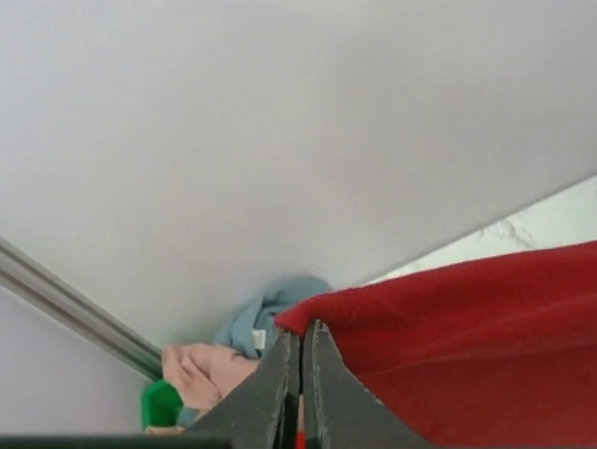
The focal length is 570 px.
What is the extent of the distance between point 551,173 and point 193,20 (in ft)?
1.57

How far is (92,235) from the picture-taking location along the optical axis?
622 millimetres

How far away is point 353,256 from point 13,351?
16.19 inches

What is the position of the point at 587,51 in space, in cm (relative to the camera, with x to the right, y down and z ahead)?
(30.5, -18.2, 59.7)

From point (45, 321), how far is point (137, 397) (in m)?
0.17

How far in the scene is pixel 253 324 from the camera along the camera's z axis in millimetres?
701

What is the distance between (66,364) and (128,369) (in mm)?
123

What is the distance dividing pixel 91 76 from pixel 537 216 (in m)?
0.56

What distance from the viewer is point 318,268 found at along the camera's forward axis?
0.74 m

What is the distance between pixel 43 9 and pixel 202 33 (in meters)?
0.12

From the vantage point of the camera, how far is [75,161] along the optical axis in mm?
557

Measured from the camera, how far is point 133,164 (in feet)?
1.88

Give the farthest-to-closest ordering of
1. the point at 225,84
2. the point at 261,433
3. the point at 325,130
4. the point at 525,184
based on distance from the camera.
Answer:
the point at 525,184 → the point at 325,130 → the point at 225,84 → the point at 261,433

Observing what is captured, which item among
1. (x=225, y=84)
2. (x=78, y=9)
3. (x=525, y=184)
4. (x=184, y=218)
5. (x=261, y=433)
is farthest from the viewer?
(x=525, y=184)

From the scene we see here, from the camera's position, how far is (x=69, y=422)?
0.60 m

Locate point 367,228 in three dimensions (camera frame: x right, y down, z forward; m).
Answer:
(0.087, 0.005, 0.710)

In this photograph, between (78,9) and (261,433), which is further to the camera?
(78,9)

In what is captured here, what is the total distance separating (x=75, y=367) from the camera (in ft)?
2.13

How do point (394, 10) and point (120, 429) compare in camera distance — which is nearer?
point (394, 10)

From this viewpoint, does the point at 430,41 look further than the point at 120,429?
No

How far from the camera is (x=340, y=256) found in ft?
2.42

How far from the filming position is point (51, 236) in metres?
0.61

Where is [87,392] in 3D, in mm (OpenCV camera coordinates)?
(-247, 196, 650)
